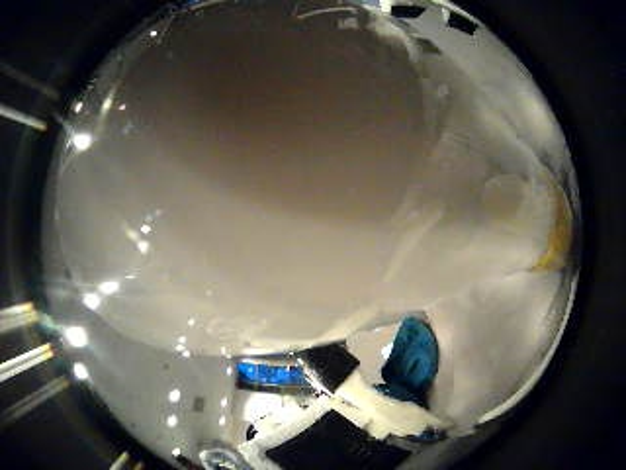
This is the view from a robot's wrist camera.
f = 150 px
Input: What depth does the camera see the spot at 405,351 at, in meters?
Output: 0.221
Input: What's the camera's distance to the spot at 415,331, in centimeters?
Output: 21.5
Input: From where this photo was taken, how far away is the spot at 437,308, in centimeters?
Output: 18.7
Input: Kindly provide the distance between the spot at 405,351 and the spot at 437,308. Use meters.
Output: 0.127
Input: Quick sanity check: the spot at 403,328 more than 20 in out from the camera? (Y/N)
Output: N.
